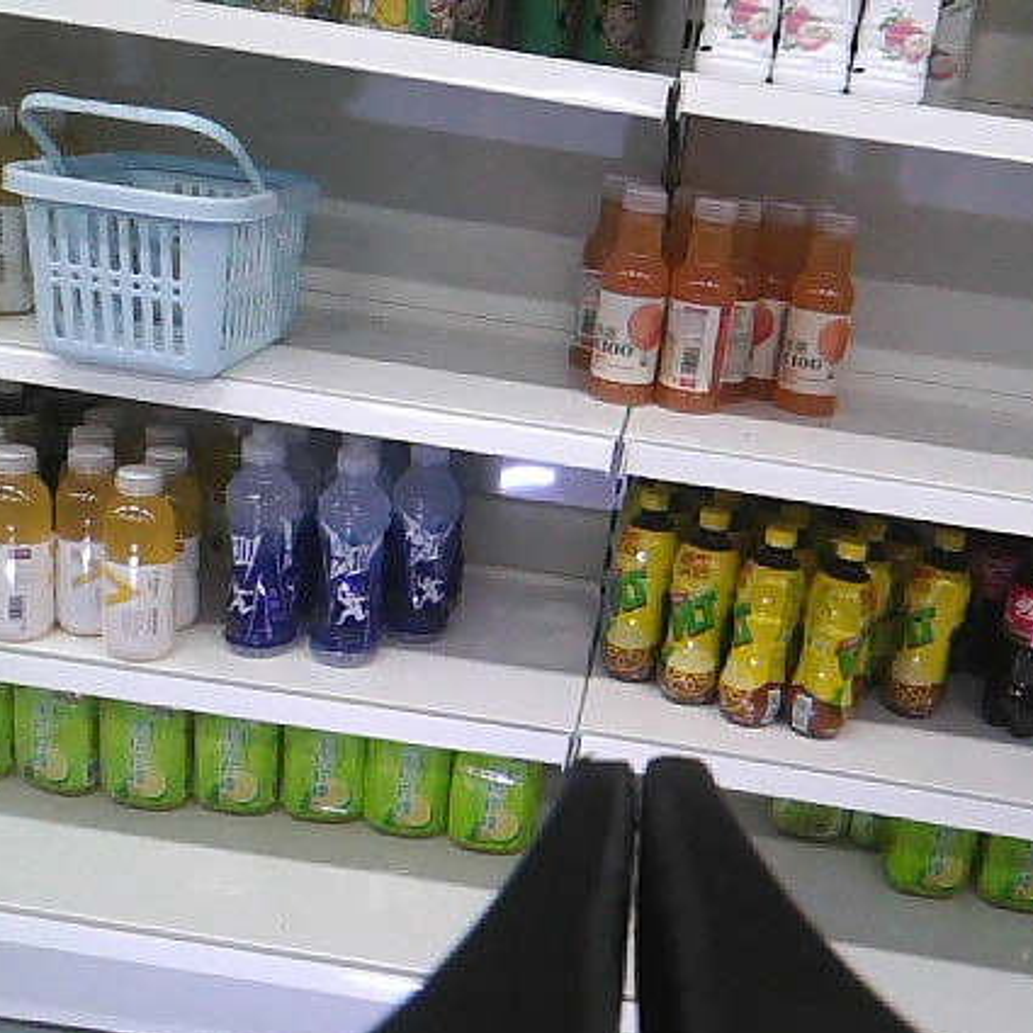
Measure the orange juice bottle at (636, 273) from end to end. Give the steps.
Real size ≈ 19.9 cm
Endpoints: (616, 401), (650, 185)
Size in the image = √((650 − 616)² + (401 − 185)²) = 219 px
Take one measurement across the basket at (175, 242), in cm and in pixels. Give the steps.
Real size ≈ 23.9 cm
Endpoints: (27, 222), (297, 260)
Size in the image = √((297 − 27)² + (260 − 222)²) = 273 px
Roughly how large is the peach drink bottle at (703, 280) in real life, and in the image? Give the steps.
Real size ≈ 19.5 cm
Endpoints: (686, 411), (715, 200)
Size in the image = √((715 − 686)² + (411 − 200)²) = 213 px
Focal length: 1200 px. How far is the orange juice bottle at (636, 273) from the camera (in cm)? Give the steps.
Depth = focal length × real size / size in the image = 1200 × 19.9 / 219 = 109.0 cm
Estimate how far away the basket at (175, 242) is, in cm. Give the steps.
Depth = focal length × real size / size in the image = 1200 × 23.9 / 273 = 105.1 cm
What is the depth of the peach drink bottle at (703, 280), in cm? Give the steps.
Depth = focal length × real size / size in the image = 1200 × 19.5 / 213 = 109.9 cm
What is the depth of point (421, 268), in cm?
134.8
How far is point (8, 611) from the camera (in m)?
1.139
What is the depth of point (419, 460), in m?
1.216
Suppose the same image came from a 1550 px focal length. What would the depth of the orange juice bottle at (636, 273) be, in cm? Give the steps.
Depth = focal length × real size / size in the image = 1550 × 19.9 / 219 = 140.8 cm
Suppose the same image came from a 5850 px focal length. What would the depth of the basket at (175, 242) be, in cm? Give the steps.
Depth = focal length × real size / size in the image = 5850 × 23.9 / 273 = 512.1 cm
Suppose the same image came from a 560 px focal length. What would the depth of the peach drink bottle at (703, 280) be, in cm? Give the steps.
Depth = focal length × real size / size in the image = 560 × 19.5 / 213 = 51.3 cm
